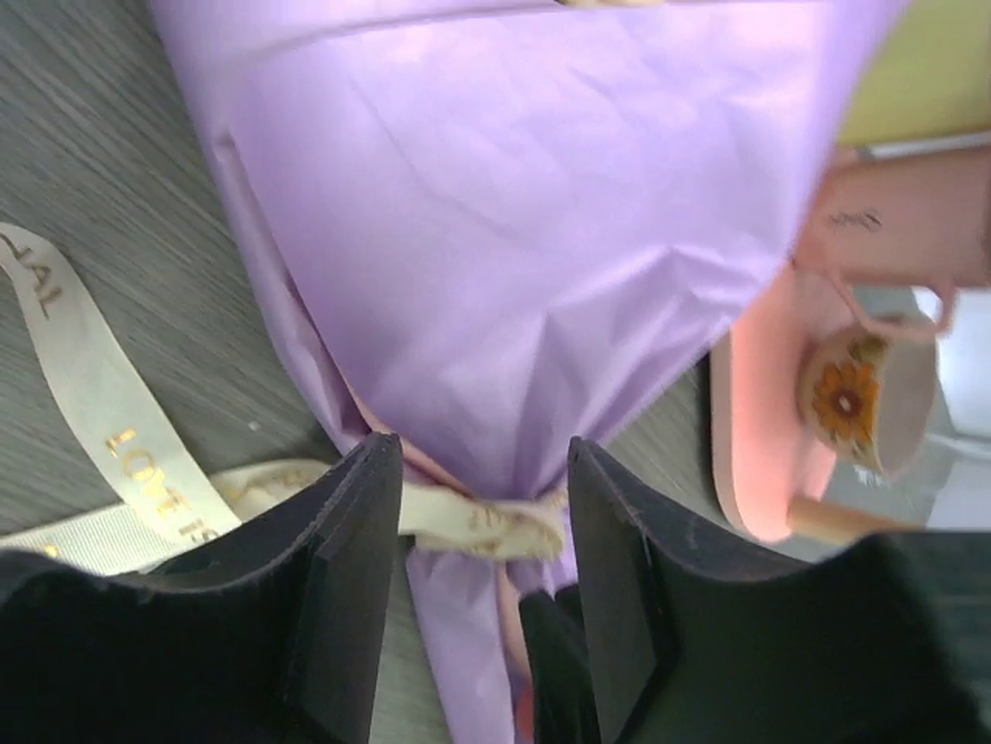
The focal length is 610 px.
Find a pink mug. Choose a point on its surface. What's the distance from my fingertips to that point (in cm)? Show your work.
Where the fingertips would meet: pixel (483, 450), depth: about 14.9 cm
Pink mug: pixel (903, 220), depth: about 33.5 cm
Forward = object depth - fingertip depth = 33.5 - 14.9 = 18.6 cm
Right of the fingertips: about 23.0 cm
Down from the fingertips: about -10.4 cm
Total distance = sqrt(forward^2 + right^2 + down^2) = sqrt(18.6^2 + 23.0^2 + (-10.4)^2) = 31.4 cm
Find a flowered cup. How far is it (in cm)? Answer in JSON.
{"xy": [869, 383], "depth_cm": 37.8}
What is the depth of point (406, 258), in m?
0.195
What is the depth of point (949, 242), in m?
0.320
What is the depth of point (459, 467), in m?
0.247
